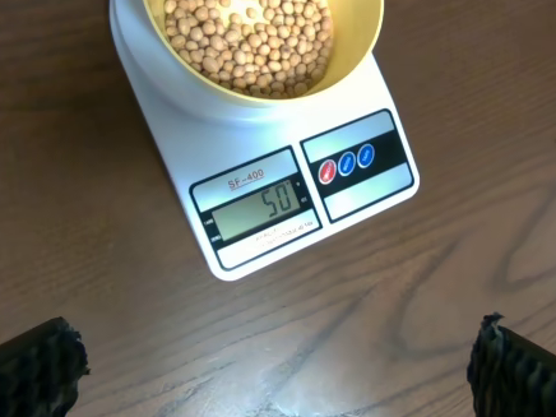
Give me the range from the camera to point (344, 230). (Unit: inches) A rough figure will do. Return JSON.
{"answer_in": 11}
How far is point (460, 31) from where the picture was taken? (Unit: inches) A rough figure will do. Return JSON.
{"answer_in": 12}
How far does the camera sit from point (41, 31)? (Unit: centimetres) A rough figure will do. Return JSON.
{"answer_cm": 25}
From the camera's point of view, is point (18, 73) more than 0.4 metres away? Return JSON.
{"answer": false}
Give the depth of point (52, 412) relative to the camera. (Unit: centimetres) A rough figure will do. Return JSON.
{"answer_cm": 9}
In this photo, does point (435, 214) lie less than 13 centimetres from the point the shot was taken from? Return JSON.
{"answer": false}
